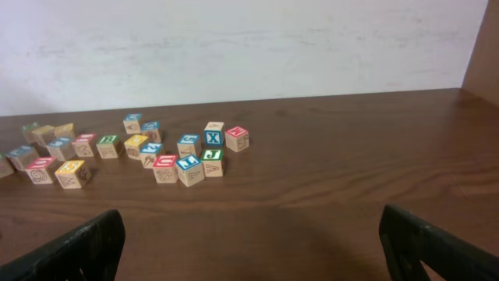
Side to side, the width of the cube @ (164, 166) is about 0.03 metres.
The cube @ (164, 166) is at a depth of 0.36 metres.
